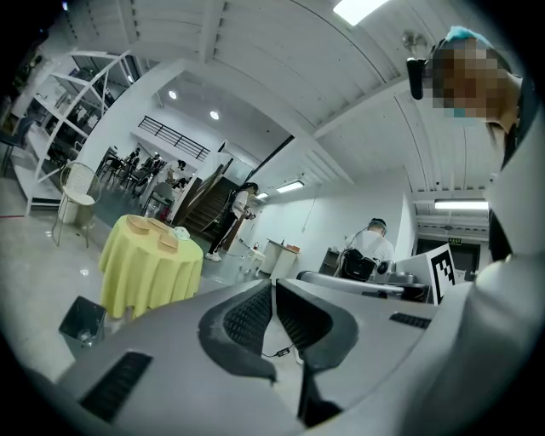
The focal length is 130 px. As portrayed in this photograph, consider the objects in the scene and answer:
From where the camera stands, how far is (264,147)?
680.1cm

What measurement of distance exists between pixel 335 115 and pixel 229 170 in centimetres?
634.4

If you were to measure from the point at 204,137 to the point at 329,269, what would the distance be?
8124 mm

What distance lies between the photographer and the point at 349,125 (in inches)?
57.17

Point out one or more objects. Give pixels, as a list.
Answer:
- yellow cloth [149, 273]
- dark trash bin [82, 321]

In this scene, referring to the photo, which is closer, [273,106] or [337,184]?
[273,106]

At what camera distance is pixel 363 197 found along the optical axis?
1.982 m

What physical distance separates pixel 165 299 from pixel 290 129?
7.778 feet

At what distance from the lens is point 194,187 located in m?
2.807

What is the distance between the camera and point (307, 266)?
2322mm

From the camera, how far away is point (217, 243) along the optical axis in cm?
208.9

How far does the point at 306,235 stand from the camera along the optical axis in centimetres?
278.1

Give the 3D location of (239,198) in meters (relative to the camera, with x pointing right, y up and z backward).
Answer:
(-0.575, 0.328, -2.207)

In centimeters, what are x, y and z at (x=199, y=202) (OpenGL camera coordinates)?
(-242.9, 51.0, -394.9)

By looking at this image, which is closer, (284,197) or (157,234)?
(157,234)

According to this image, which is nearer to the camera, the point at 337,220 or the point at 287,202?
the point at 337,220

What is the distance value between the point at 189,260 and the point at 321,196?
294.2 centimetres

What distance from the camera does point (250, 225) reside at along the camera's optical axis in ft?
18.424
